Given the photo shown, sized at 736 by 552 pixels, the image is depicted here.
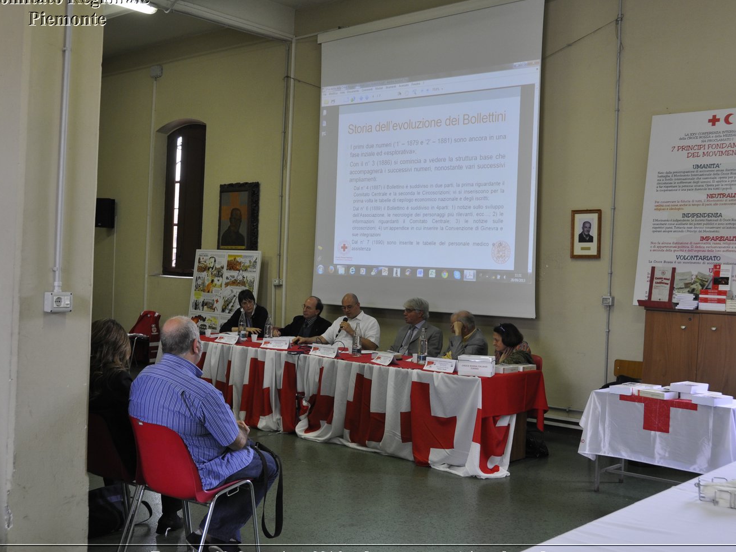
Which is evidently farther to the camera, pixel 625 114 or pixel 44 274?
pixel 625 114

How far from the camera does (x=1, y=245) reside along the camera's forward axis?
296 cm

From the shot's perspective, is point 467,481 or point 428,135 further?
point 428,135

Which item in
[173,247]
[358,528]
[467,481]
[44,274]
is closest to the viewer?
[44,274]

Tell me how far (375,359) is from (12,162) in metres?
3.11

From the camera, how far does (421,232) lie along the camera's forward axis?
700 centimetres

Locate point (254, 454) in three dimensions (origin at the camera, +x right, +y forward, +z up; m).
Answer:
(-0.48, 3.16, -0.76)

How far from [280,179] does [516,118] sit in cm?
310

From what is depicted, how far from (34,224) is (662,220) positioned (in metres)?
4.46

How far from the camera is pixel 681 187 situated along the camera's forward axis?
556cm

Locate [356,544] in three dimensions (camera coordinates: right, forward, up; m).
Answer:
(-0.06, 3.54, -1.28)

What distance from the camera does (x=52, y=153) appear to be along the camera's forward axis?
9.86 feet

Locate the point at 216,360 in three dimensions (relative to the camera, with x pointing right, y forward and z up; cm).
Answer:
(-129, 634, -72)

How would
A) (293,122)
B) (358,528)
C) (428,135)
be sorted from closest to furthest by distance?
(358,528) < (428,135) < (293,122)

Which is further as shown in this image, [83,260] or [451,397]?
[451,397]

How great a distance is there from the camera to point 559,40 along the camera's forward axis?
6.33 metres

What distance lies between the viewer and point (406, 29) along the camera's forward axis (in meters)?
7.21

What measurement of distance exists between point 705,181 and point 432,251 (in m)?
2.44

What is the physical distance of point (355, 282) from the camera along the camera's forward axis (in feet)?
24.7

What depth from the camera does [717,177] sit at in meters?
5.38

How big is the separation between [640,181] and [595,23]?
1.38 metres

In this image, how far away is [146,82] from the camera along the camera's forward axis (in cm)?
1016

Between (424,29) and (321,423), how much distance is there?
3.84 m
